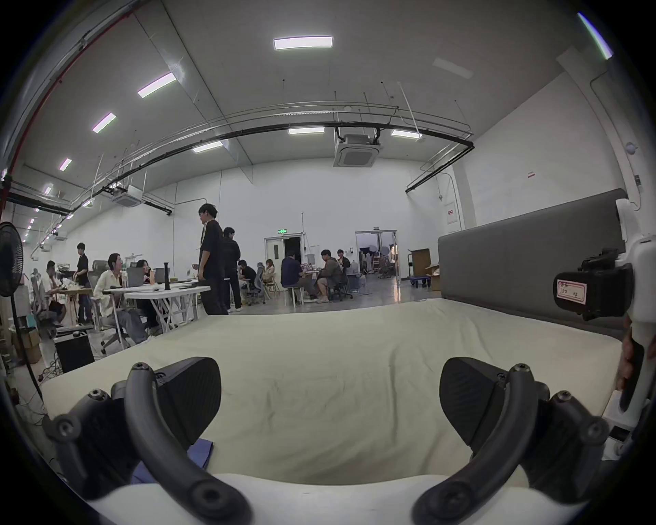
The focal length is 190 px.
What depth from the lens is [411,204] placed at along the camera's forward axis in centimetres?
755.4

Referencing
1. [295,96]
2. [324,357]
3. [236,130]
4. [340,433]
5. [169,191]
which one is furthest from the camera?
[169,191]

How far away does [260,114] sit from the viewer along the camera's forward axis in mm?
4196

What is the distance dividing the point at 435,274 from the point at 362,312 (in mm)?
3897

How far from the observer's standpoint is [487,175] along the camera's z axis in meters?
5.274

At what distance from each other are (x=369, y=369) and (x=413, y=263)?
5566 millimetres

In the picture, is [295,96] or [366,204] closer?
[295,96]

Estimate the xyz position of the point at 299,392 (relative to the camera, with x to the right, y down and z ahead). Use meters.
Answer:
(-0.077, 0.348, 0.445)

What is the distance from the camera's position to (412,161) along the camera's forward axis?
7.582 meters

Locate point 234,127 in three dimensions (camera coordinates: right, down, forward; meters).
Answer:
(-2.876, -4.185, 4.588)

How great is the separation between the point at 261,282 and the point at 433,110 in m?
7.019

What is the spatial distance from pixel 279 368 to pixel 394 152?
8.574m

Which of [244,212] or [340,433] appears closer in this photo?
[340,433]

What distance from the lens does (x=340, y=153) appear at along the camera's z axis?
3.929 meters

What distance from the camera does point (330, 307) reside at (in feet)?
13.166

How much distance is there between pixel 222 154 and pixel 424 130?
6.759 metres

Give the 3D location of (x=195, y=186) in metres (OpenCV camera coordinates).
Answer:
(-5.846, -3.395, 6.881)

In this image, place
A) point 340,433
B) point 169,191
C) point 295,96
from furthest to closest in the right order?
point 169,191, point 295,96, point 340,433

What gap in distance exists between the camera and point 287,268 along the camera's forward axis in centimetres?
419.5

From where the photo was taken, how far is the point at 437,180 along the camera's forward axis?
7.599m

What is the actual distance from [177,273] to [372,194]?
28.933 ft

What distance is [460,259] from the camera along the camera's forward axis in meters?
1.163

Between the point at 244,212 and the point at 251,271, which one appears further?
the point at 244,212
